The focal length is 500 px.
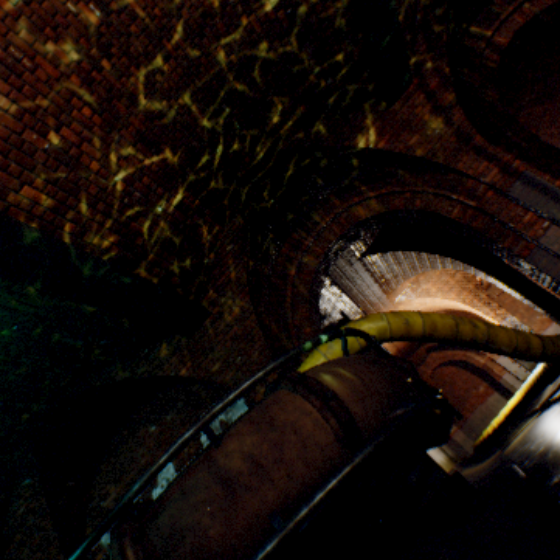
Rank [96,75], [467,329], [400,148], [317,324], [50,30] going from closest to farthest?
[50,30] → [96,75] → [467,329] → [400,148] → [317,324]

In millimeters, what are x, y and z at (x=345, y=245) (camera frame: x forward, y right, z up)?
(9532, 1192, 691)

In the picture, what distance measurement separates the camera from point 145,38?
15.4 ft

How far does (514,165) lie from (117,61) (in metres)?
6.31

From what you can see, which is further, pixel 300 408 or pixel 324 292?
pixel 324 292

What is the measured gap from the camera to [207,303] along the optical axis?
8149 mm

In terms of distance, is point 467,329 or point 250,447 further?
point 467,329

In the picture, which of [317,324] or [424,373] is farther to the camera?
[424,373]

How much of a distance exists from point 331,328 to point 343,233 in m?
4.26

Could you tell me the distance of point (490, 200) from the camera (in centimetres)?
817

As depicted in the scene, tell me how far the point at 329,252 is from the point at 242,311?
2035mm

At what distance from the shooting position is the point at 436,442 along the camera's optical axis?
10123mm

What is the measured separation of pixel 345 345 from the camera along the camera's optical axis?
18.6ft

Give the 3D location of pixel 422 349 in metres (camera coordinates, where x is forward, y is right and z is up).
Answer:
(25.00, 6.65, -3.15)

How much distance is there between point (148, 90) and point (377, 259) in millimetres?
8860

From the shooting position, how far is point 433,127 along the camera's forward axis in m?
8.29

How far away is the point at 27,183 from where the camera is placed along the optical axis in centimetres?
456

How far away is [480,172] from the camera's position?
8181 mm

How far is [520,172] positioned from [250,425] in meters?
6.04

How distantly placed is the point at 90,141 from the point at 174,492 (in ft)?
11.4

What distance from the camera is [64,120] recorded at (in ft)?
15.0

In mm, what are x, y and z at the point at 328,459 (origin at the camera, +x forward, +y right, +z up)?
(4541, 384, -1509)

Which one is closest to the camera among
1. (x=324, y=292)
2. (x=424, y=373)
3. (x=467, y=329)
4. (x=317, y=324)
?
(x=467, y=329)
